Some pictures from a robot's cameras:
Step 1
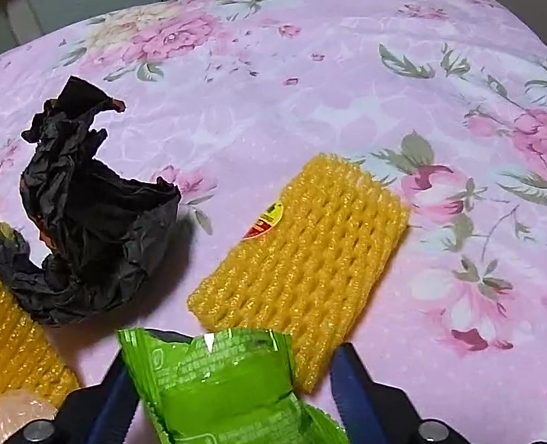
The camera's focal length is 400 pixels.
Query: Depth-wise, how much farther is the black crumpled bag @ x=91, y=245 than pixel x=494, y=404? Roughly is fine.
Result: approximately 0.02 metres
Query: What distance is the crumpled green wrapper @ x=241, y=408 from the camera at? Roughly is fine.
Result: approximately 0.09 metres
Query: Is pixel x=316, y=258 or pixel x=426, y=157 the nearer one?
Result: pixel x=316, y=258
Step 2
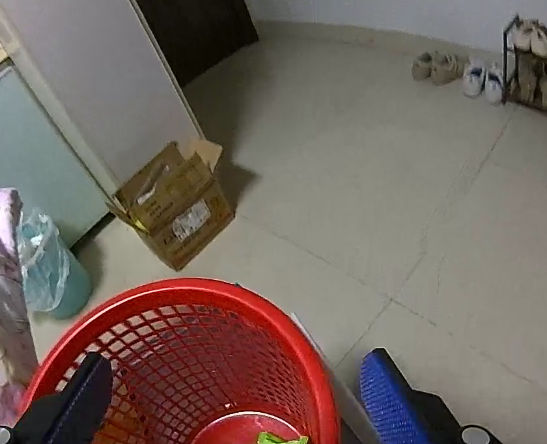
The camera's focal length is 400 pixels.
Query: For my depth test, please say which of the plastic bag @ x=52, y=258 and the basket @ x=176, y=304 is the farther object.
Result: the plastic bag
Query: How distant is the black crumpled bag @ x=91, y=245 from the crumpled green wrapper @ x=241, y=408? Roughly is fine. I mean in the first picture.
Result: approximately 0.07 metres
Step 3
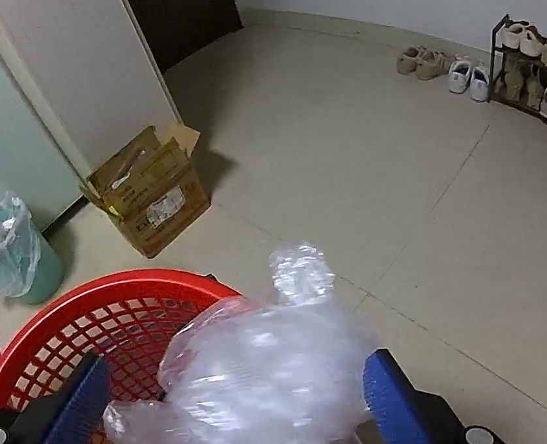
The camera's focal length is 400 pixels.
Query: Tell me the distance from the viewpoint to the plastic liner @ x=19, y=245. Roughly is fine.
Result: approximately 0.99 metres
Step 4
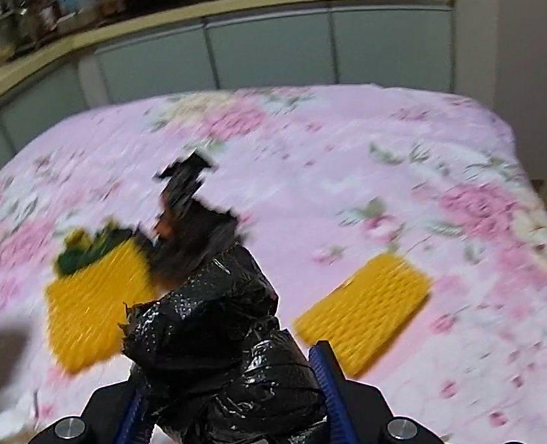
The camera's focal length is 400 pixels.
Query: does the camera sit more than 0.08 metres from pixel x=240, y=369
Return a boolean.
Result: true
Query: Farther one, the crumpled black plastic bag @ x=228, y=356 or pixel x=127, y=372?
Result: pixel x=127, y=372
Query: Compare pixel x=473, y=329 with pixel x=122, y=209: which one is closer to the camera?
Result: pixel x=473, y=329
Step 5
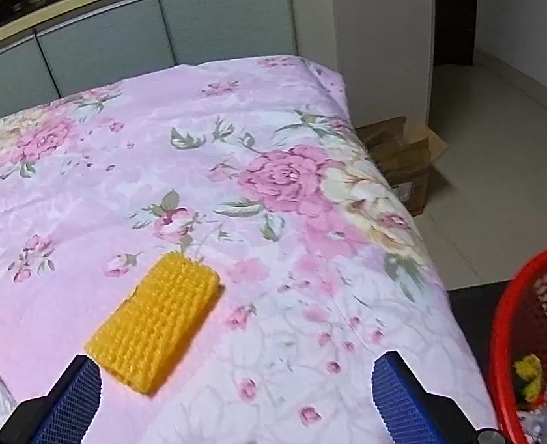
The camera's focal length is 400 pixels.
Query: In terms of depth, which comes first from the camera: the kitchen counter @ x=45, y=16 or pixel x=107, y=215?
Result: pixel x=107, y=215
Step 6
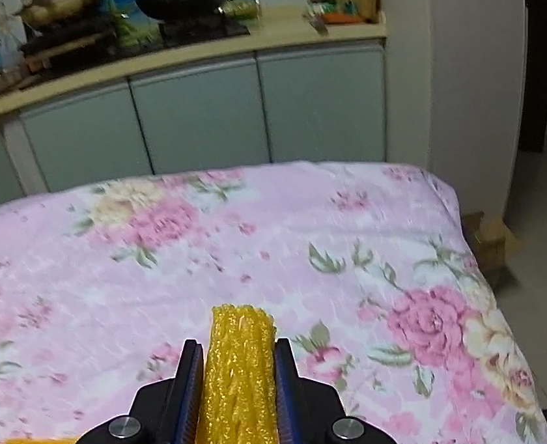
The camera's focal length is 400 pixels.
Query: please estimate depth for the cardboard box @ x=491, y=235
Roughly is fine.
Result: approximately 1.06 metres
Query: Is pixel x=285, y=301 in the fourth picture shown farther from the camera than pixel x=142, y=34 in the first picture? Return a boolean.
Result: false
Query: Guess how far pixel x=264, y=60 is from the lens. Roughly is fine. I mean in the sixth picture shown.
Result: approximately 1.07 metres
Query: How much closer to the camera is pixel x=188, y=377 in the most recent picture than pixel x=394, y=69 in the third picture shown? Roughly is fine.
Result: 1.47 metres
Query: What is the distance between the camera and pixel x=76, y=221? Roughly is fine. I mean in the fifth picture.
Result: approximately 0.29 metres
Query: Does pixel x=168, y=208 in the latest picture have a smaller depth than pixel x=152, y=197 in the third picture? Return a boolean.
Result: true
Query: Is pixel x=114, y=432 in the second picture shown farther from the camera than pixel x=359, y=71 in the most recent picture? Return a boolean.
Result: false
